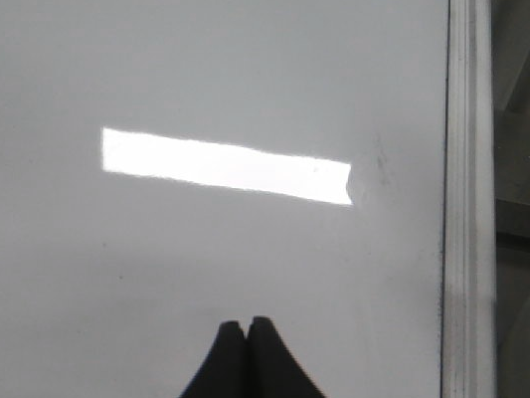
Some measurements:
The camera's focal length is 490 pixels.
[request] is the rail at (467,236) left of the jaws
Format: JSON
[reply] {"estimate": false}
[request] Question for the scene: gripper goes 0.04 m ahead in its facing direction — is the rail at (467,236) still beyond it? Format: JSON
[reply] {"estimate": true}
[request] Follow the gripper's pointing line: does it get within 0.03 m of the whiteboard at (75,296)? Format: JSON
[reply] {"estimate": false}
